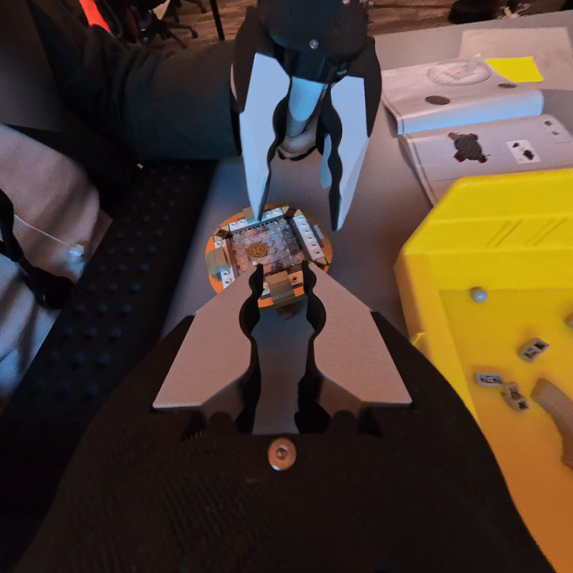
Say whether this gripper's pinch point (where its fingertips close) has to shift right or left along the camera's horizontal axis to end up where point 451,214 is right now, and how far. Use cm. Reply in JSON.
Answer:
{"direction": "right", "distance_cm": 9.9}

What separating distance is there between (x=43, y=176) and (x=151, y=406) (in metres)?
0.276

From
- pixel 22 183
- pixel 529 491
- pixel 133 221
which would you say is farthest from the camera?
pixel 133 221

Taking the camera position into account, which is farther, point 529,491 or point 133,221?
point 133,221

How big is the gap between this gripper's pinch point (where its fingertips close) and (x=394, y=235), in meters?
0.145

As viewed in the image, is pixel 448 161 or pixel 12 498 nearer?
pixel 12 498

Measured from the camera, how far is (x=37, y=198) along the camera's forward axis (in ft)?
0.694

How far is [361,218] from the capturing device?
0.256 m

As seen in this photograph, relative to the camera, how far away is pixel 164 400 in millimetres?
65

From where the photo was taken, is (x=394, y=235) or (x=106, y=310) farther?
(x=394, y=235)

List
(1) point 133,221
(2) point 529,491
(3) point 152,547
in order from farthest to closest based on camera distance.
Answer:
1. (1) point 133,221
2. (2) point 529,491
3. (3) point 152,547

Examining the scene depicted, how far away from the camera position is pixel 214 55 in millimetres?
241

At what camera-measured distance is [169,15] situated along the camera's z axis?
2896mm

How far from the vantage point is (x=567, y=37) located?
0.393 meters

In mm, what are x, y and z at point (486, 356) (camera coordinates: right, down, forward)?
(145, 51, 175)

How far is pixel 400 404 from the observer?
64mm

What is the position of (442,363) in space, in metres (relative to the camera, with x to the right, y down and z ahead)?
(0.086, 0.043, 0.132)

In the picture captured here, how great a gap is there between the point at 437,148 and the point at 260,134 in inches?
9.98

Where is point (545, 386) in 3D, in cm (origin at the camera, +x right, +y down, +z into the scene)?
(16.6, 6.4, 15.4)

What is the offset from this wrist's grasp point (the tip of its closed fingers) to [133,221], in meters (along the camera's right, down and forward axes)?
(-0.166, -0.058, 0.109)

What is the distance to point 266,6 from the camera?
150mm

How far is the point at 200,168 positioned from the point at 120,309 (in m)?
0.196

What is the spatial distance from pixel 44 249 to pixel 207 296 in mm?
149

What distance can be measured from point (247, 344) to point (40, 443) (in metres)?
0.194

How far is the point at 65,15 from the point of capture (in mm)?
235

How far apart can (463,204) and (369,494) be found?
151 mm

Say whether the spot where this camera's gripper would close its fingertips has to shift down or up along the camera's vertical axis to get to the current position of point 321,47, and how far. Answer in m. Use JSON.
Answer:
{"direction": "up", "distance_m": 0.140}
